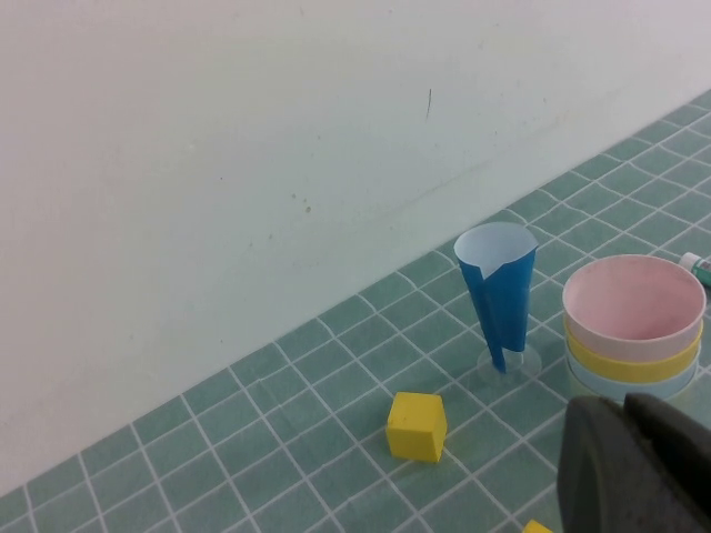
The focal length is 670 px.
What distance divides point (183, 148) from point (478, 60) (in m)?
0.302

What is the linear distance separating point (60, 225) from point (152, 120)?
4.18 inches

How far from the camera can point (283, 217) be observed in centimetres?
62.0

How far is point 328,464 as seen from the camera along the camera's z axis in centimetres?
53.5

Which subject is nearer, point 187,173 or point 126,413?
point 187,173

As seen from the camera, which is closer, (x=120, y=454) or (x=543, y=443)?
(x=543, y=443)

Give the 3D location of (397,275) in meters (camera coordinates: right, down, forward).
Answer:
(0.042, 0.001, 0.714)

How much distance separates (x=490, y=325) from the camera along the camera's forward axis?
1.736 feet

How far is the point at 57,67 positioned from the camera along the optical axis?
1.529 ft

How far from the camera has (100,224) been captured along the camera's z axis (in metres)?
0.533

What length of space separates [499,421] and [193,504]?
248 millimetres

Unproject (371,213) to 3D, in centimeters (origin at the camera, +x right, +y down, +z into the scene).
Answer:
(1.4, -6.1, 67.4)

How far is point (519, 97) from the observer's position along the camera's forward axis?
0.713m

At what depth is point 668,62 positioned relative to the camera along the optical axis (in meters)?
0.818

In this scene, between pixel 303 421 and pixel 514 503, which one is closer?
pixel 514 503

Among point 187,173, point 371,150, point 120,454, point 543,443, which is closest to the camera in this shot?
point 543,443

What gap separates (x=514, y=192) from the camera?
773 millimetres

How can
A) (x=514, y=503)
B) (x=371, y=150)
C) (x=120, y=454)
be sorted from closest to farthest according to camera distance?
1. (x=514, y=503)
2. (x=120, y=454)
3. (x=371, y=150)

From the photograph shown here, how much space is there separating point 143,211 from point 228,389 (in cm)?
18.6

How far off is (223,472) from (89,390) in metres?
0.143

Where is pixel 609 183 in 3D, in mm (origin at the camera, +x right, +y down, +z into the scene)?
(284, -103, 767)

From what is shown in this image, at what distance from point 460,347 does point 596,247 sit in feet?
0.617

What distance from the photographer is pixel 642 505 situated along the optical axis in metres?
0.079
